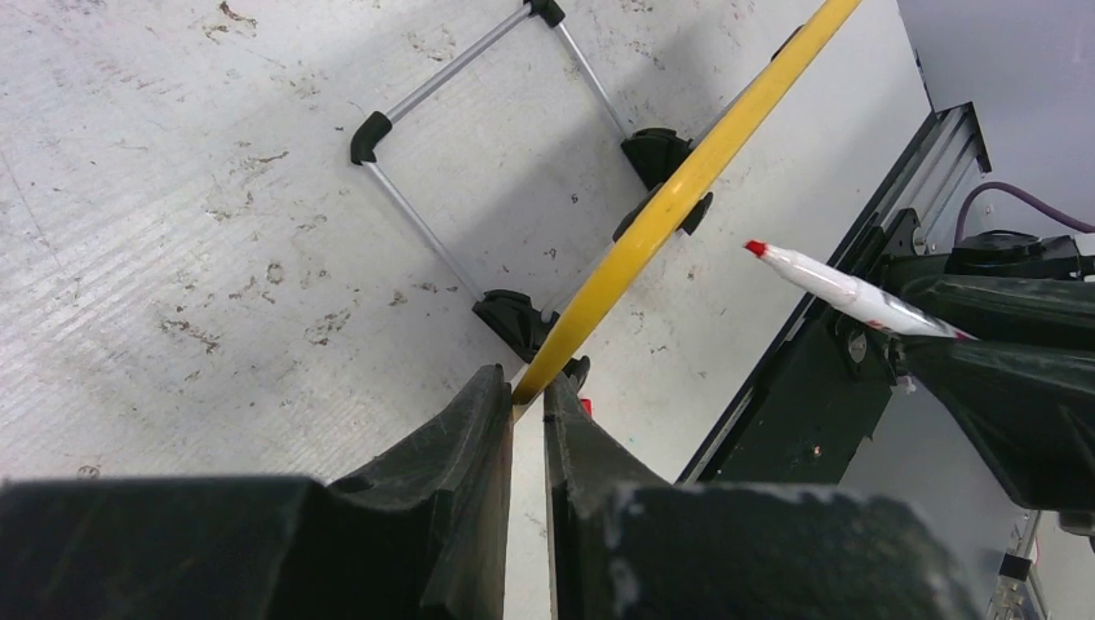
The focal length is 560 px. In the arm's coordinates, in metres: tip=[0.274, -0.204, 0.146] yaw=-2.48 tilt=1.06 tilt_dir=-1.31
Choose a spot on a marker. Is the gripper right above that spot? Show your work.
Marker: at (854, 296)
Going straight down, the gripper lands at: (368, 363)
Gap right in the picture ≈ 0.069 m
Gap up in the picture ≈ 0.024 m
Picture right, in the arm's axes = (cos(yaw), sin(yaw)) = (cos(-2.48), sin(-2.48)) = (-0.789, -0.614)
Picture up, in the arm's axes = (-sin(yaw), cos(yaw)) = (0.614, -0.789)
Move = gap right × picture right + gap up × picture up = 0.069 × (-0.789, -0.614) + 0.024 × (0.614, -0.789) = (-0.040, -0.061) m
New position = tip + move = (0.274, -0.204) + (-0.040, -0.061) = (0.234, -0.265) m
Distance to move = √((-0.040)² + (-0.061)²) = 0.073 m
Lined up (within 0.02 m)? 0.073 ≥ 0.02, so no
